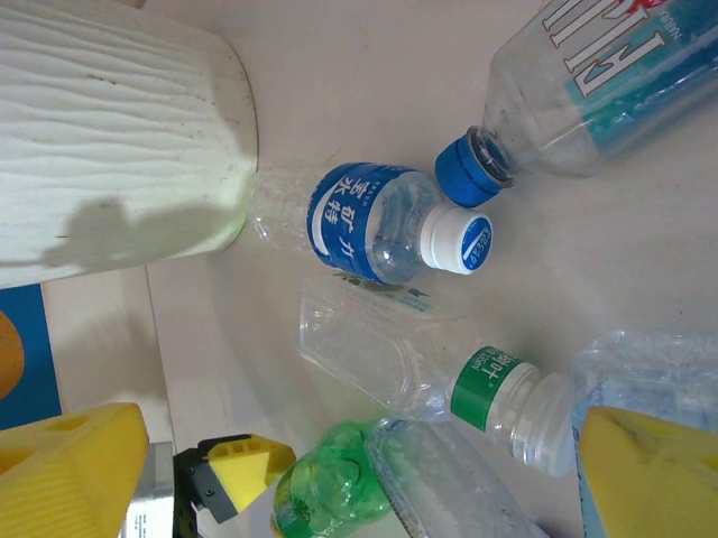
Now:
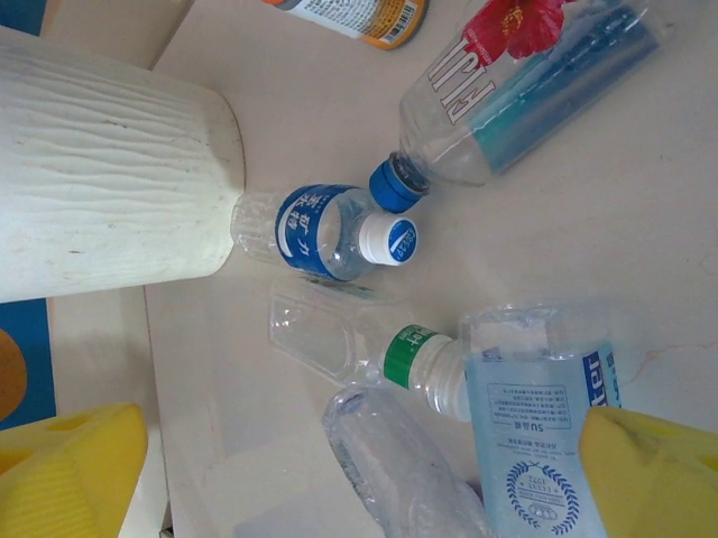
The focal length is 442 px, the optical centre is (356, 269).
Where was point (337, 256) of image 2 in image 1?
[386, 255]
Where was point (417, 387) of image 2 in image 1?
[497, 427]
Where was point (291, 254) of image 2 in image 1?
[327, 252]
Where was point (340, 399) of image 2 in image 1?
[389, 425]
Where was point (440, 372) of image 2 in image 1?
[533, 417]
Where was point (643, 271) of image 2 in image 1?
out of view
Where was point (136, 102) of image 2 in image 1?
[125, 51]
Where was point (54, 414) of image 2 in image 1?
[55, 397]
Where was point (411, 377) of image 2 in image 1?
[490, 417]
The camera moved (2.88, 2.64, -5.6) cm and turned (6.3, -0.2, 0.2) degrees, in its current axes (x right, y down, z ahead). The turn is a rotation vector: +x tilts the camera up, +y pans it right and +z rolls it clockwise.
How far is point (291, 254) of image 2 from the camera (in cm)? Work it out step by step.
Same point in image 1: (327, 252)
Lens distortion: small
With the camera's turn undone = (327, 252) rotated by (-6.3, 0.2, -0.2) degrees = (329, 301)
Disparity in y = 301 - 254 = 47 px
Pixels from centre = 301 - 269 = 32 px
Depth = (focal length * move down - pixels from centre * move ahead) / disparity = (442 * 2.64 - 32 * (-5.6)) / 47 = (1166.88 - (-179.2)) / 47 = 1346.08 / 47 = 28.6 cm
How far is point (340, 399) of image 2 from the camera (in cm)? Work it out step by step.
Same point in image 1: (389, 425)
Lens distortion: small
With the camera's turn undone = (389, 425) rotated by (-6.3, 0.2, -0.2) degrees = (393, 482)
Disparity in y = 482 - 399 = 83 px
Pixels from centre = 482 - 269 = 213 px
Depth = (focal length * move down - pixels from centre * move ahead) / disparity = (442 * 2.64 - 213 * (-5.6)) / 83 = (1166.88 - (-1192.8)) / 83 = 2359.68 / 83 = 28.4 cm
